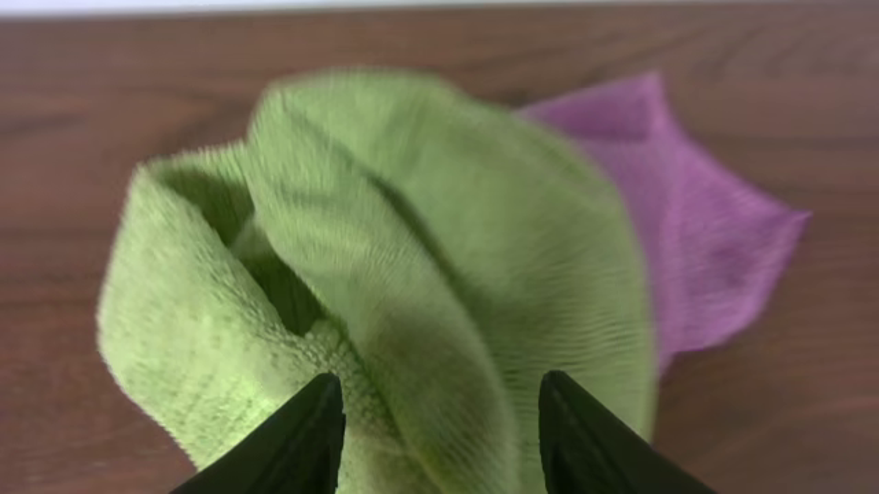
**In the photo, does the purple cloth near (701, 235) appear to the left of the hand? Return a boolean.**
False

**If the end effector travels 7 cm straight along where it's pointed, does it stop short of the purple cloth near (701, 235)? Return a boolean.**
True

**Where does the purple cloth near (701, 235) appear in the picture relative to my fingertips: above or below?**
Above

